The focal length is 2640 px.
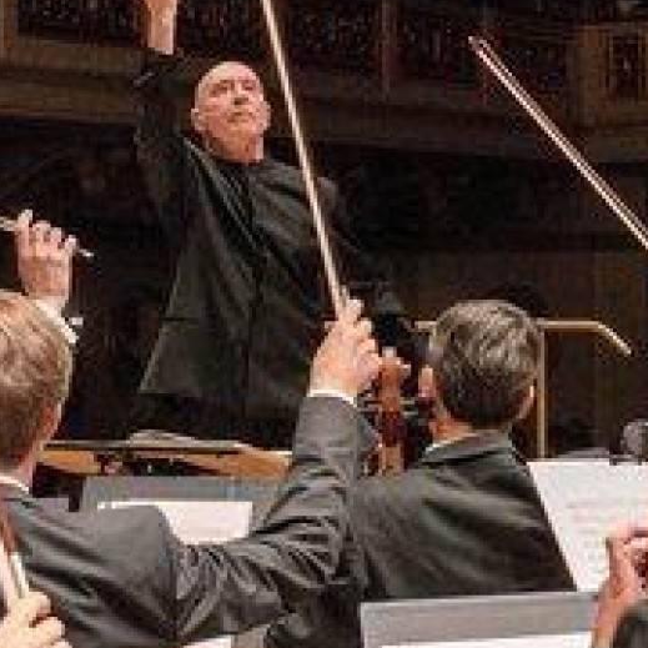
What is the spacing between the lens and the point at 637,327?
22731 mm

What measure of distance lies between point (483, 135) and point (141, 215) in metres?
2.67

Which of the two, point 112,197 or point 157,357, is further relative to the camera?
point 112,197

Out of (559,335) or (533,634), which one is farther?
(559,335)

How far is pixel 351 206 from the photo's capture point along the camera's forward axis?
21.4 meters

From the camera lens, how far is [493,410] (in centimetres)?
497

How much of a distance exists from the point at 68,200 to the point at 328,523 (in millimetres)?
15294

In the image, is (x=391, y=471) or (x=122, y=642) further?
(x=391, y=471)

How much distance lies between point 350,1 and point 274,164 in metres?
11.1

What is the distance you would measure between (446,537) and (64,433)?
13007 mm

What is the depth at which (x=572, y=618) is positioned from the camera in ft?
12.5

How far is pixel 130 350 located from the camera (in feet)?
64.8

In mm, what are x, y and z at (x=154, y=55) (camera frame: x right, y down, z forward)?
(-422, -666, 6536)

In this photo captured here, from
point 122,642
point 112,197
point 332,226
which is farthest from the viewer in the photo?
point 112,197

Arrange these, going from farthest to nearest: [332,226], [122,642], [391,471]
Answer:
[332,226] → [391,471] → [122,642]

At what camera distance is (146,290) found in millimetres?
19979

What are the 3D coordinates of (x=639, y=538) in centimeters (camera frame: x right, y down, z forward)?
(39, 27, 328)

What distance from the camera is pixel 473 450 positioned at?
4947mm

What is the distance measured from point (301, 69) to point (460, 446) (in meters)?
13.0

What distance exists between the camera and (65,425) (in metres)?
19.0

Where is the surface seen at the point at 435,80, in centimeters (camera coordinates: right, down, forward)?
(81, -178, 1924)

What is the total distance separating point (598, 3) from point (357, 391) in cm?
1891

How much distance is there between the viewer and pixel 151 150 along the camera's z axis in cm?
687
